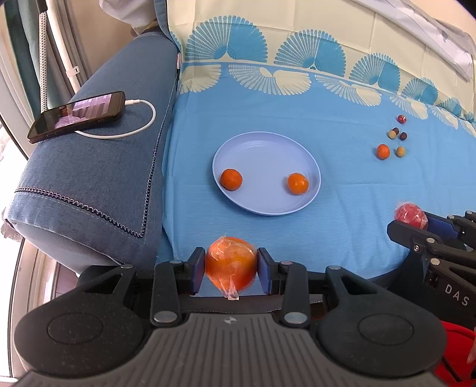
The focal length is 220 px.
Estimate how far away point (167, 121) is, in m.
0.478
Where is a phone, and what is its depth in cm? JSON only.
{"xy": [78, 114], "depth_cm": 25.4}
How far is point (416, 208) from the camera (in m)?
0.145
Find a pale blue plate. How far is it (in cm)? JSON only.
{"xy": [261, 154], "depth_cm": 44.2}
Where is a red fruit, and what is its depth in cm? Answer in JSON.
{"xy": [411, 215], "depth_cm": 14.7}
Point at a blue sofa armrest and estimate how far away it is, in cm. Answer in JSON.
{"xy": [89, 184], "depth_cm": 22.4}
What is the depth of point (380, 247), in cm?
33.7
